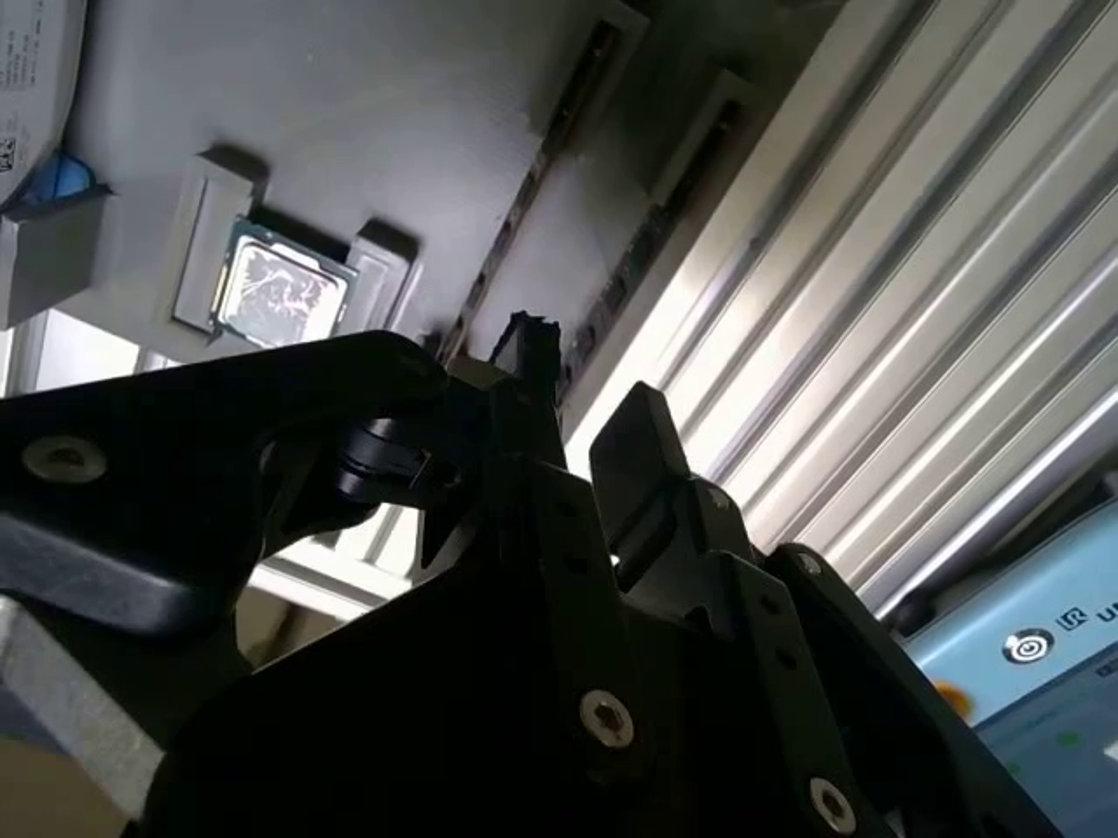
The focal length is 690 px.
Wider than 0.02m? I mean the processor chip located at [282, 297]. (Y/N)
Y

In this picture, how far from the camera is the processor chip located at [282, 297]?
Depth: 20.6cm.

